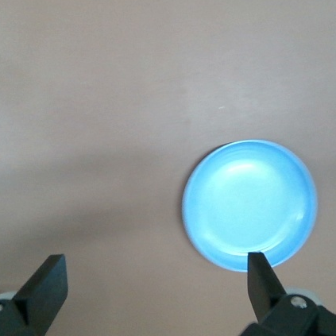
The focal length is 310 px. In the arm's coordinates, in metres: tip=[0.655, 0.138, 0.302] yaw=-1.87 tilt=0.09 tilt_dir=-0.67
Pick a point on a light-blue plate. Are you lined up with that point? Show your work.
Light-blue plate: at (250, 205)
Going straight down, the gripper lands at: (161, 179)
Error right in the image ≈ 0.135 m
Error up in the image ≈ -0.041 m
Image right, in the arm's axes = (cos(yaw), sin(yaw)) = (cos(-1.87), sin(-1.87)) = (-0.295, -0.956)
Image up, in the arm's axes = (-sin(yaw), cos(yaw)) = (0.956, -0.295)
Move = error right × image right + error up × image up = 0.135 × (-0.295, -0.956) + (-0.041) × (0.956, -0.295) = (-0.079, -0.117) m
Target = tip + move = (0.655, 0.138) + (-0.079, -0.117) = (0.576, 0.021) m
Length of the move = √((-0.079)² + (-0.117)²) = 0.141 m
Lined up (within 0.02 m)? 0.141 ≥ 0.02, so no
